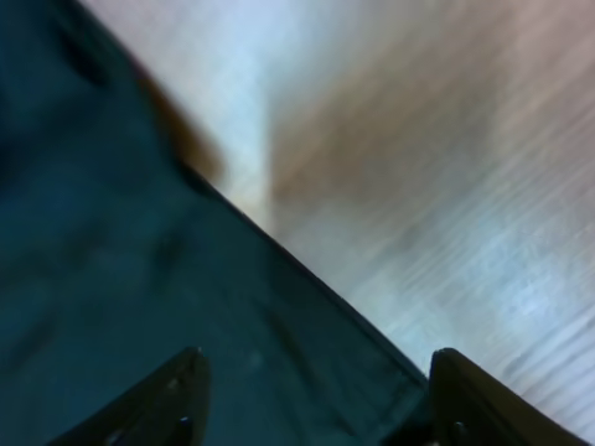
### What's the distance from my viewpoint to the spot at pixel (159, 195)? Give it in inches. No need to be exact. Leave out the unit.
7

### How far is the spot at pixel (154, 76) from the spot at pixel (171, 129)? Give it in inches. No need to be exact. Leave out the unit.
1

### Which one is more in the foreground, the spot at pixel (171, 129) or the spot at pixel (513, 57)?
spot at pixel (513, 57)

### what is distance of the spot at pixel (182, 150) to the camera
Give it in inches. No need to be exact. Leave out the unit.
7

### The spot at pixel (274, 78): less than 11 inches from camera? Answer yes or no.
yes

